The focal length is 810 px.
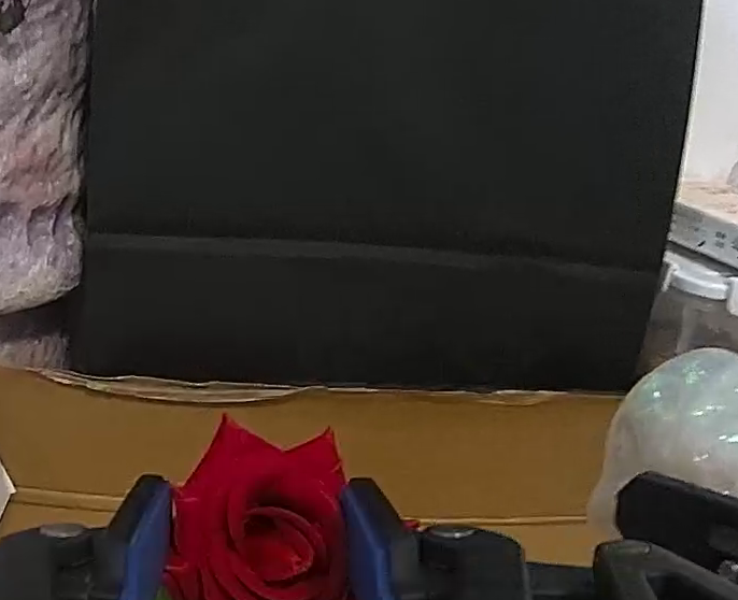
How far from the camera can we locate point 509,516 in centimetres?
36.9

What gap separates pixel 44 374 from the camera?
312 millimetres

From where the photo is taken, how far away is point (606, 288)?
352mm

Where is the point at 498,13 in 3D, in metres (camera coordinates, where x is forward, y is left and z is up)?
(0.306, -0.054, 0.114)

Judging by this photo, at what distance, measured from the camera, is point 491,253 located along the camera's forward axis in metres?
0.341

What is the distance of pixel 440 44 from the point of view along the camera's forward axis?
1.012 feet

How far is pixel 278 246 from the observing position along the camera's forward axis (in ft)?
1.065

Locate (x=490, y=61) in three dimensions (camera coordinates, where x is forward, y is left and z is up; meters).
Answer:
(0.313, -0.050, 0.095)

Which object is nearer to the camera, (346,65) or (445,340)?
(346,65)

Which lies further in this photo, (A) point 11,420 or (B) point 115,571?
(A) point 11,420

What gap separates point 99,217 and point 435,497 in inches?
7.54

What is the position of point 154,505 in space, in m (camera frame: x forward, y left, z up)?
(0.125, 0.035, -0.034)

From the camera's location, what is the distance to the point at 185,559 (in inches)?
5.57

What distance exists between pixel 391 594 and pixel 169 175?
23.9 centimetres

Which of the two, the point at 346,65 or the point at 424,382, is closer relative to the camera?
the point at 346,65

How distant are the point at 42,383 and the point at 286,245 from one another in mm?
117

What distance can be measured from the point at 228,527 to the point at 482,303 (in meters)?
0.220

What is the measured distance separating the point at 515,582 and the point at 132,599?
50mm

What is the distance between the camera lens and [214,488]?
15.2 cm

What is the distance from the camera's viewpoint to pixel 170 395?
323 millimetres

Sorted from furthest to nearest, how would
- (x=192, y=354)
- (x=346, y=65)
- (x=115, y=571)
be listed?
(x=192, y=354) → (x=346, y=65) → (x=115, y=571)

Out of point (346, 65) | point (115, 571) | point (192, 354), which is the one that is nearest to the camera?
point (115, 571)
